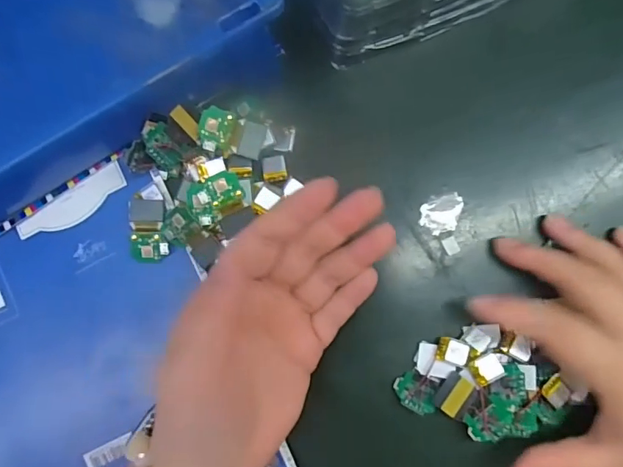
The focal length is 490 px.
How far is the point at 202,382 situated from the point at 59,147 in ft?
0.640

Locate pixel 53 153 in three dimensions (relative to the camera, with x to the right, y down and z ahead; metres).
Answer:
(-0.165, -0.051, 0.309)

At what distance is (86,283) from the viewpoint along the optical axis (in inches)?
11.73

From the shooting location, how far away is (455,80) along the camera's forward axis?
31.2 centimetres

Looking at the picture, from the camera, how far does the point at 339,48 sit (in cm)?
28.9

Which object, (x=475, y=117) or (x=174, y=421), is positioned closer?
(x=174, y=421)

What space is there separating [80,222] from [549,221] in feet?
0.938

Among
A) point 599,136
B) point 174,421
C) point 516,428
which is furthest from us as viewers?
point 599,136

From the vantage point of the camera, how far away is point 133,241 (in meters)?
0.294

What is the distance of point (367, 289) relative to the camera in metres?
0.253

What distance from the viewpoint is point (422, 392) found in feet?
0.914

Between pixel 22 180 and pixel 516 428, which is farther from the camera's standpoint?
pixel 22 180

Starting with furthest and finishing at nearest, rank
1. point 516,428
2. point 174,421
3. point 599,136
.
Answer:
point 599,136 → point 516,428 → point 174,421

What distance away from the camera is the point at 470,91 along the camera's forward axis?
0.312 meters

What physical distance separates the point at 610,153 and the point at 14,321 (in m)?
0.383

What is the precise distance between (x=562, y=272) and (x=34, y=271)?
0.310 meters

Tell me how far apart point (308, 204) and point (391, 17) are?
0.128 m

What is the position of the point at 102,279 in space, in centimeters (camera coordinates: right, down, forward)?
(-12.9, 2.8, 29.7)

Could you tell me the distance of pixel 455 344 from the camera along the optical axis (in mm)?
279

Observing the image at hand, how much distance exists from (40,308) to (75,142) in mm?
108

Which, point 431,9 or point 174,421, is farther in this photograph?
point 431,9

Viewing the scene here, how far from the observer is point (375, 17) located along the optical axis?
0.269 meters

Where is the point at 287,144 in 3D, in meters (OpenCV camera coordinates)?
(-0.015, -0.055, 0.302)
